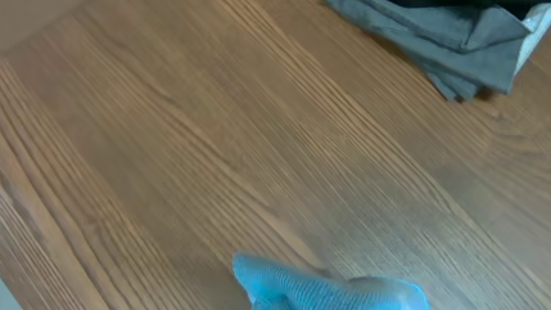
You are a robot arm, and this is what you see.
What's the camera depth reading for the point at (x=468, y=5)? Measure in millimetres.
453mm

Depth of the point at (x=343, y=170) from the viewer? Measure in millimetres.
479mm

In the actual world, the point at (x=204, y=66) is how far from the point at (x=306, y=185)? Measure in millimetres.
198mm

